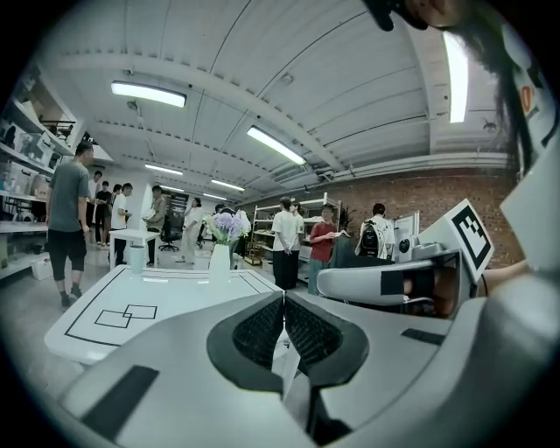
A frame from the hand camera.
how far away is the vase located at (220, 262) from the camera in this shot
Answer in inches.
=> Approx. 15.6 inches
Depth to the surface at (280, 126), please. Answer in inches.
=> Approx. 70.2 inches
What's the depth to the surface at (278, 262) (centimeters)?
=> Approx. 217.8 centimeters
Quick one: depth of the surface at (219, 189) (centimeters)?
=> Approx. 504.3 centimeters
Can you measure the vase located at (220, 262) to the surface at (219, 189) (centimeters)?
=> Approx. 546.7 centimeters
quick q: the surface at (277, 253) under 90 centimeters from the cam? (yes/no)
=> No
